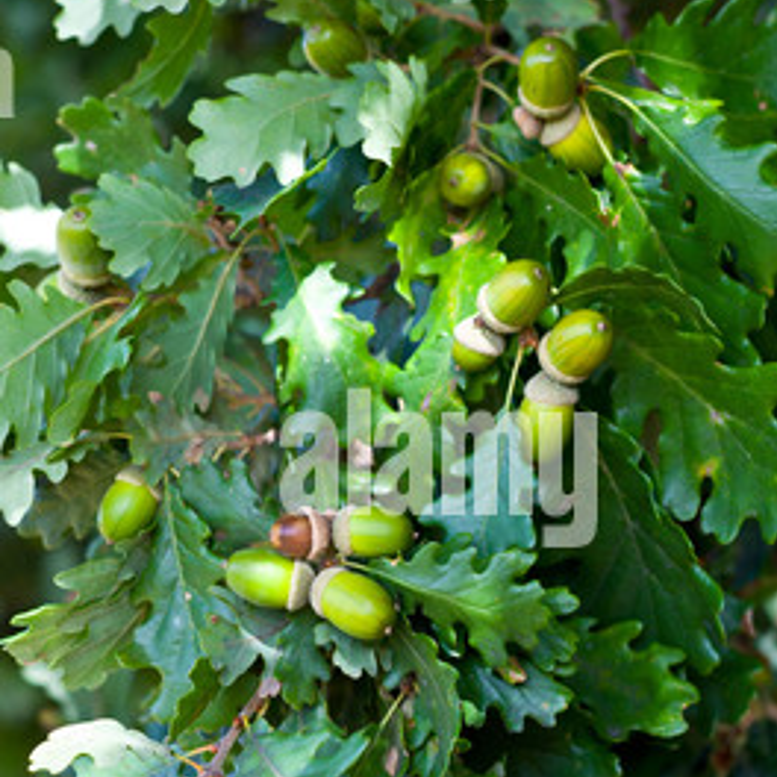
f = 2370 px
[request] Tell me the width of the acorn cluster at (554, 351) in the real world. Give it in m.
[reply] Approximately 0.046 m.
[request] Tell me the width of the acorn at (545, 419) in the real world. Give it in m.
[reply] Approximately 0.016 m.
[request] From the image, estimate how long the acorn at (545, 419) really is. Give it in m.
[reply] Approximately 0.027 m.
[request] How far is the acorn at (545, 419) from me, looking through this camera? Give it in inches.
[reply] Approximately 28.2 in.
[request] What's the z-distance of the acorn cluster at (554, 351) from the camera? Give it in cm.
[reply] Approximately 71.7 cm.
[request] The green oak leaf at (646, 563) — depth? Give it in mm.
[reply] Approximately 747 mm.
